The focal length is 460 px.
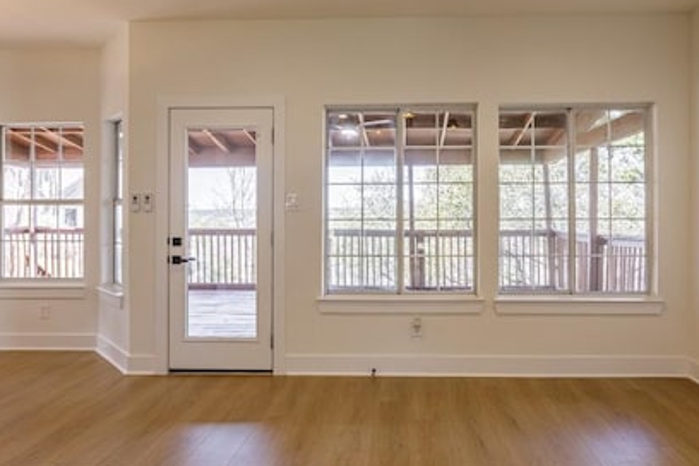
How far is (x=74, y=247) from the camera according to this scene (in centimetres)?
451

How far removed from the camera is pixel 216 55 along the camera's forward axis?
362 centimetres

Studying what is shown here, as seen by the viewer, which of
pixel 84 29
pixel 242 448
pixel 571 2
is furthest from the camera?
pixel 84 29

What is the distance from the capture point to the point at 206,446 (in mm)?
2633

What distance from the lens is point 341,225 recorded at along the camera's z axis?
3.70 meters

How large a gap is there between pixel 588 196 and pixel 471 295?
1217 millimetres

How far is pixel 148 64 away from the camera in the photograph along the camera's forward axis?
12.1 ft

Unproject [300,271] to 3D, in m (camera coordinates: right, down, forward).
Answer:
(-0.36, 0.29, 3.63)

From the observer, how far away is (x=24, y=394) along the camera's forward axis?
3423 mm

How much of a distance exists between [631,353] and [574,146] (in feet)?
5.40

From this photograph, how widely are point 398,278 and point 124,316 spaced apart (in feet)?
7.30

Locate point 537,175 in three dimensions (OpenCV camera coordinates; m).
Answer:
(1.50, -0.46, 3.47)

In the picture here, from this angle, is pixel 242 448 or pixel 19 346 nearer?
pixel 242 448

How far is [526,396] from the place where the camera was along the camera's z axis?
10.0 feet

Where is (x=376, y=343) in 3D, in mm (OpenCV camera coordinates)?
(227, 845, 3575)

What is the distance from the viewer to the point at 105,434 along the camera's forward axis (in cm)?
281

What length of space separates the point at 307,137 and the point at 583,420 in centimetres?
270

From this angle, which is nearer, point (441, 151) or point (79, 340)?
point (441, 151)

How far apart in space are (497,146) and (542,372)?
1.76 m

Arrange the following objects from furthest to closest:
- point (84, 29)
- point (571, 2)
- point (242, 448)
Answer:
point (84, 29), point (571, 2), point (242, 448)

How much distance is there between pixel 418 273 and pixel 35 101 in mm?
3809

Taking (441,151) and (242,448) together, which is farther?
(441,151)

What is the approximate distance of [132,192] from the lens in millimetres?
3764
